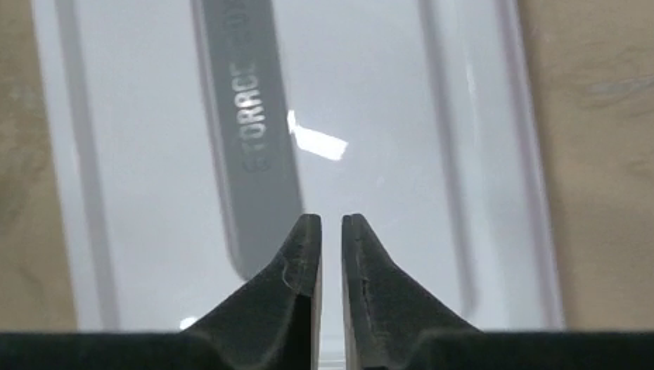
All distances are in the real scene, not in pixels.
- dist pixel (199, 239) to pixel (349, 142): 0.082 m
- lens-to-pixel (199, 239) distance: 0.276 m
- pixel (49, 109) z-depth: 0.286 m
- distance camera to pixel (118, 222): 0.286 m
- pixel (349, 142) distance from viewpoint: 0.255 m
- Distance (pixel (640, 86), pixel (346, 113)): 0.112 m
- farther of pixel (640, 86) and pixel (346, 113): pixel (346, 113)
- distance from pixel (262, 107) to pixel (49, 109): 0.104 m
